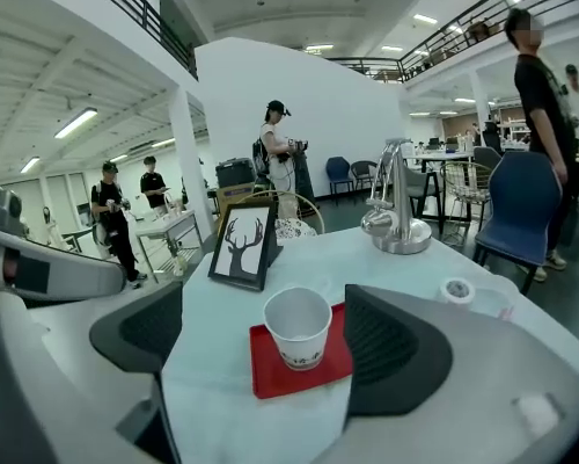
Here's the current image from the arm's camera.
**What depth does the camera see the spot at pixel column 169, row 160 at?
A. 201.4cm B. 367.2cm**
B. 367.2cm

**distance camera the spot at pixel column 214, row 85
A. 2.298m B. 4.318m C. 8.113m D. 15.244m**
A. 2.298m

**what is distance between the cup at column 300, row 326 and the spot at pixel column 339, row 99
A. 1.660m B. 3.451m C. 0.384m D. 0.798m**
B. 3.451m

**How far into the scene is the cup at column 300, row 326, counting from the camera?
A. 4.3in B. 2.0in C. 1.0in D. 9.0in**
D. 9.0in

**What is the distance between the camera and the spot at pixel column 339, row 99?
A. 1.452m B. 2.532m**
B. 2.532m

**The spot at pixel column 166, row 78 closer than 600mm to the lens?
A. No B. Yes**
A. No

